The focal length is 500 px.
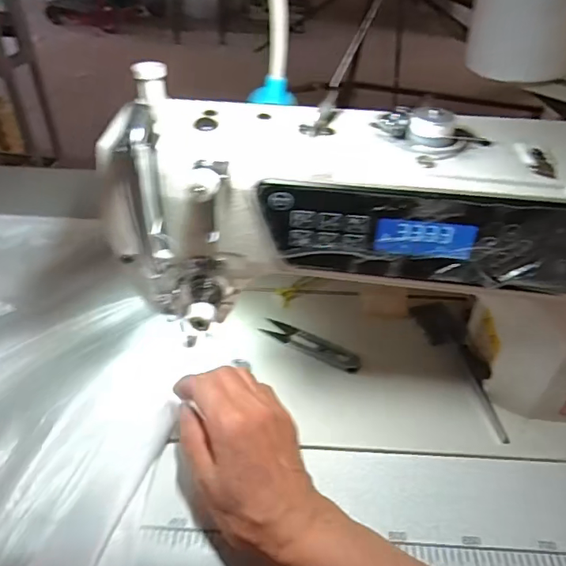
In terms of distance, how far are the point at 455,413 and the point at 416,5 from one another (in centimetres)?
176.3

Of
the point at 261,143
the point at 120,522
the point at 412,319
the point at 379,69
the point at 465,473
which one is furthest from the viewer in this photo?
the point at 379,69

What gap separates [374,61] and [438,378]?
1873 mm

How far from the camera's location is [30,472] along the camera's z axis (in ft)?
1.16

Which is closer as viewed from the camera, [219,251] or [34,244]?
[219,251]

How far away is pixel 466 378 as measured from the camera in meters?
0.43

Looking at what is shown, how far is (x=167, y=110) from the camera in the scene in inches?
12.30

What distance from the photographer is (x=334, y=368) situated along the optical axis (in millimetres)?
443

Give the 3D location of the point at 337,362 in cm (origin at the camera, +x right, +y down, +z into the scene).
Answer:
(4.8, 7.0, 44.5)

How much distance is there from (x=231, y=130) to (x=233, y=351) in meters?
0.21

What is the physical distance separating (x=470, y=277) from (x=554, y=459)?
0.18 metres

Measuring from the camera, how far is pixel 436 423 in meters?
0.42

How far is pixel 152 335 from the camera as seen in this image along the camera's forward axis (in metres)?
0.45

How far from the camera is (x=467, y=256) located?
0.992 feet

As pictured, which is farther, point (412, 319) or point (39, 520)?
point (412, 319)

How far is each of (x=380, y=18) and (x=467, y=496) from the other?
1967mm

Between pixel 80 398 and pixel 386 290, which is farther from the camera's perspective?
pixel 386 290

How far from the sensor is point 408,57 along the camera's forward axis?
74.98 inches

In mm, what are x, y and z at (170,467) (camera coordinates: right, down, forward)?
(-84, 138, 375)

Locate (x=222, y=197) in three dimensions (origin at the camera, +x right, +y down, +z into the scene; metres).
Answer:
(-0.036, -0.051, 0.297)

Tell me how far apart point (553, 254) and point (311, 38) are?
205.4cm

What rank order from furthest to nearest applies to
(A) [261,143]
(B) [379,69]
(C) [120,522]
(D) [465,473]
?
(B) [379,69], (D) [465,473], (C) [120,522], (A) [261,143]

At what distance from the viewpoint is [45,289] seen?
487 millimetres
